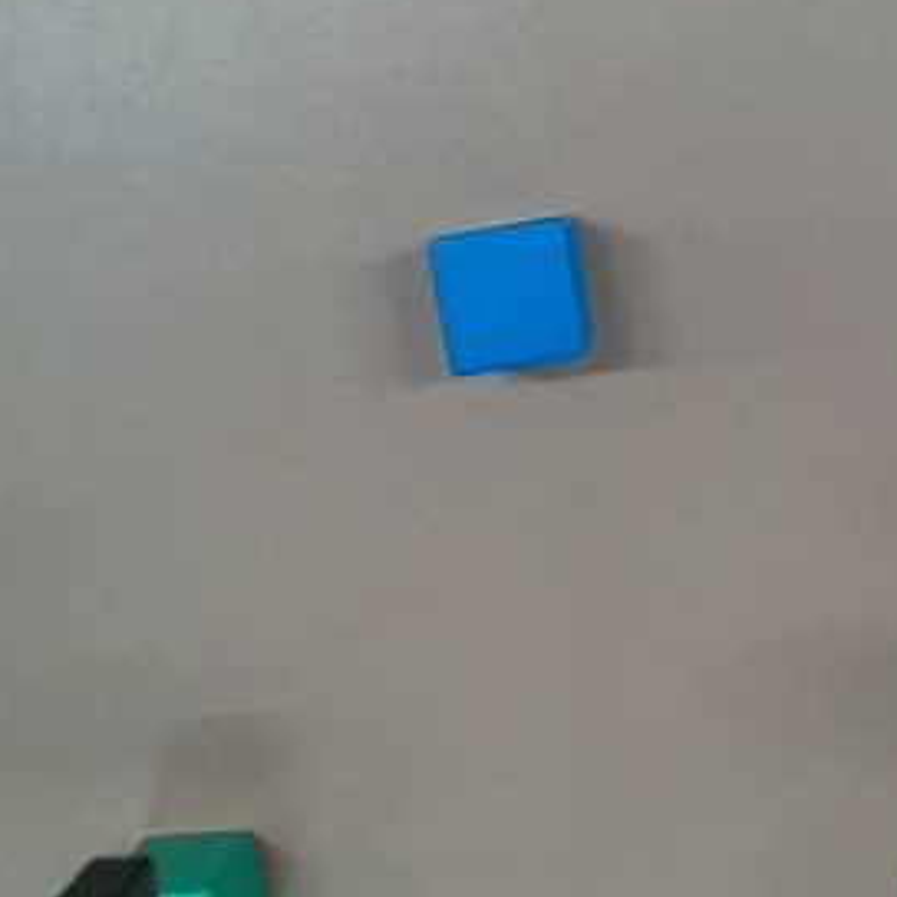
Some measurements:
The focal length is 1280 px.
- Suppose the green cube at <209, 875> got nudged directly toward the blue block at <509, 281>. Would it move to the left or right in the image?
- Right
- Moving sideways, through which edge could the green cube at <209, 875> leave the frame after the shorter trip: left or right?
- Left
